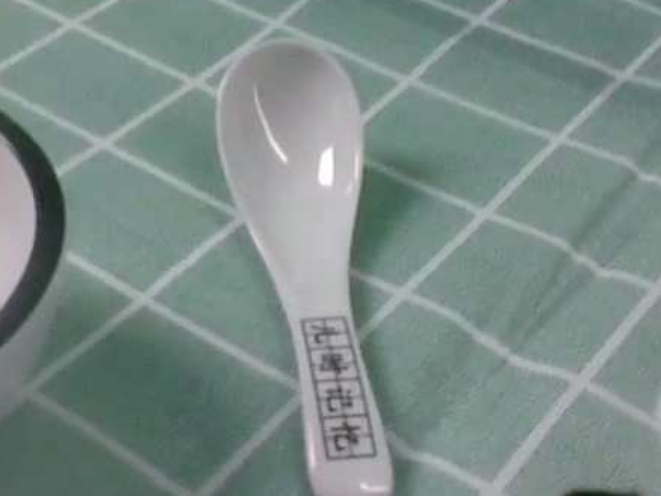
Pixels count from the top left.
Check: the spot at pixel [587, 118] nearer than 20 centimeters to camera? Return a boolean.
false
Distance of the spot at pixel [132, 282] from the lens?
33.0 centimeters
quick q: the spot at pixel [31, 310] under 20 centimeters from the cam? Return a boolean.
false
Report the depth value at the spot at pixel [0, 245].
27.2 centimeters
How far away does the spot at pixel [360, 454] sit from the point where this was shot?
28.6 centimeters
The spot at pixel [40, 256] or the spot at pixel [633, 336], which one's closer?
the spot at pixel [40, 256]
